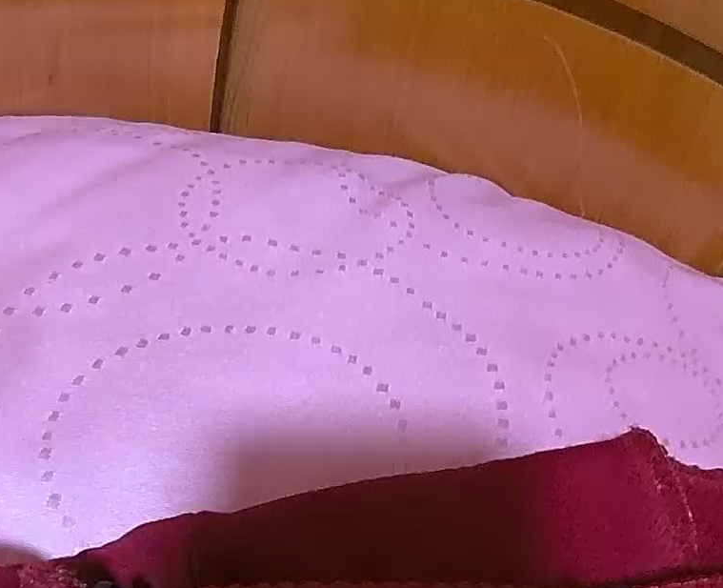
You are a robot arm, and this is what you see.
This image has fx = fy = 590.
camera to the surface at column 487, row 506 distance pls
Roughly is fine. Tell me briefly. It's about 5 inches away.
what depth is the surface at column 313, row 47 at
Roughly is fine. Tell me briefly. 13 inches.
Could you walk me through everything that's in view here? A pale pink fabric with loops and curves of small darker squares covers most of the view. Behind it is a warm brown, wood-like surface with dark lines between its sections. Along the bottom lies a deep red piece of cloth that casts a soft shadow on the pink fabric.
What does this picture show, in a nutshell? It shows a dark red cloth in front of a pale pink fabric with dotted swirls, with a brown wood-like surface behind.
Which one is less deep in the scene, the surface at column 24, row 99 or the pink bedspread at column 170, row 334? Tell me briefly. The pink bedspread at column 170, row 334 is nearer.
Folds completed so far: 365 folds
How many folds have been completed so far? 365 folds
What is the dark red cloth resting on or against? It appears to be on a pink patterned fabric.
